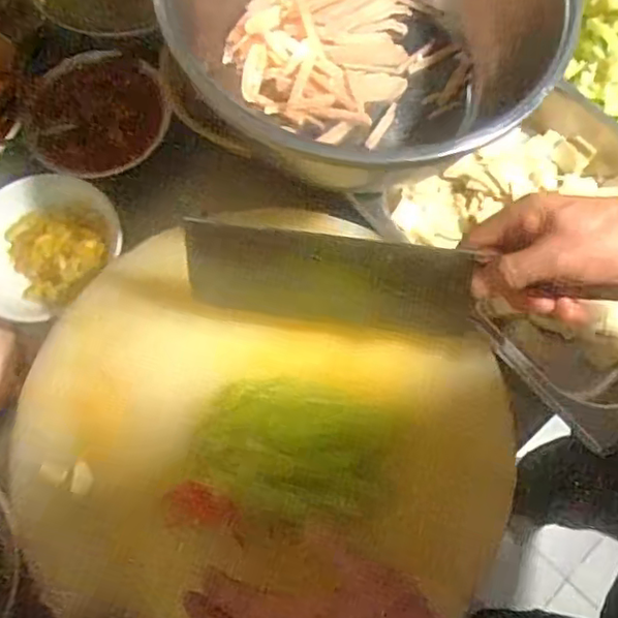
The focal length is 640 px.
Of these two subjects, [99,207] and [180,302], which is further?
[99,207]

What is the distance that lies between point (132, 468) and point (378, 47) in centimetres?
45.2

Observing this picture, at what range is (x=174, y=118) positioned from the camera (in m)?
0.62

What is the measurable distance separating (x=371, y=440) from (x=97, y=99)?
1.439 ft

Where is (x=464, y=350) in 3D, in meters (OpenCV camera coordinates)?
(0.132, 0.036, 0.547)

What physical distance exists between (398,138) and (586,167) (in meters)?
0.20

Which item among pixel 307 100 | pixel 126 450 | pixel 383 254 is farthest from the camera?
pixel 307 100

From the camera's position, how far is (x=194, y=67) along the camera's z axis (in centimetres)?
47.0

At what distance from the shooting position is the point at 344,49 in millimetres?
618

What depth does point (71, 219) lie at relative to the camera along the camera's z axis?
0.63 meters

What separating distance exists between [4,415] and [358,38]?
1.614ft

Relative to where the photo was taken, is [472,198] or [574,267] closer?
[574,267]

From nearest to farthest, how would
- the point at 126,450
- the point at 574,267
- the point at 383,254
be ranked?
the point at 574,267 < the point at 383,254 < the point at 126,450

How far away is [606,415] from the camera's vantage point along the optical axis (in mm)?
505

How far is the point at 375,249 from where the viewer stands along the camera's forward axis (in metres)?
0.47

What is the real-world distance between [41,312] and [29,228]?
9.7 centimetres

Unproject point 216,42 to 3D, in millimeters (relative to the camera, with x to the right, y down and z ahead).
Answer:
(-88, -254, 614)

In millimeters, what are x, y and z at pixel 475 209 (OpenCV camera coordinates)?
(164, -98, 634)

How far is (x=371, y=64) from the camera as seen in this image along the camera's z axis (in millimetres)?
625

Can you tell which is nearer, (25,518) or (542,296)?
(542,296)

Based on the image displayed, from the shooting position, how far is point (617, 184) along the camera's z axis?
0.63 metres

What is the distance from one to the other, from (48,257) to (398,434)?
1.262 feet

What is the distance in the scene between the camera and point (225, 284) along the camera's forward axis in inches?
19.86
